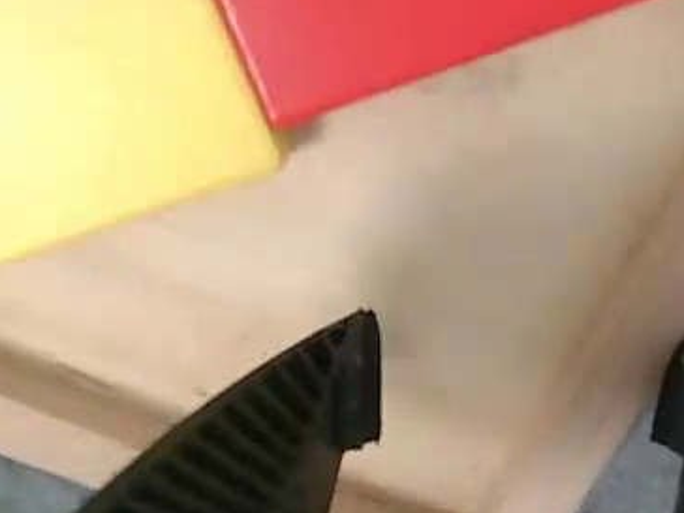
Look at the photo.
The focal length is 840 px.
- the spot at pixel [568, 57] camera distance: 11.1 cm
- the spot at pixel [609, 478] distance from lens: 13.9 cm
- nearer of the spot at pixel [77, 361] and the spot at pixel [23, 68]: the spot at pixel [23, 68]
